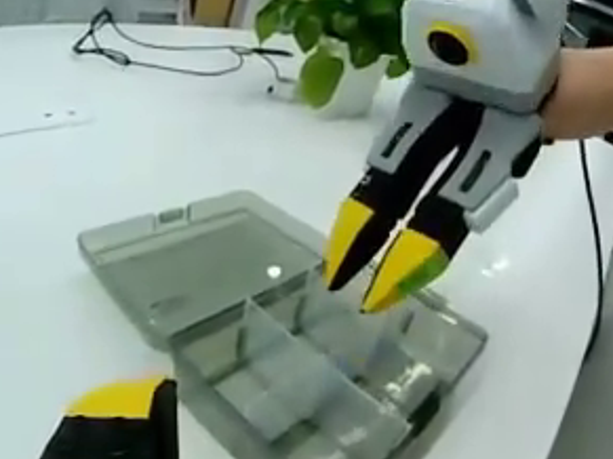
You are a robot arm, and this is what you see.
Estimate the true distance between point (28,74) and point (203,3). In cm, please. -> 431.4 centimetres
From the camera's point of view, is point (55,241) more than 70 centimetres away? Yes or no? -> No
Next, the distance between point (199,407) and point (55,241). In cm, please. -> 18.3 centimetres
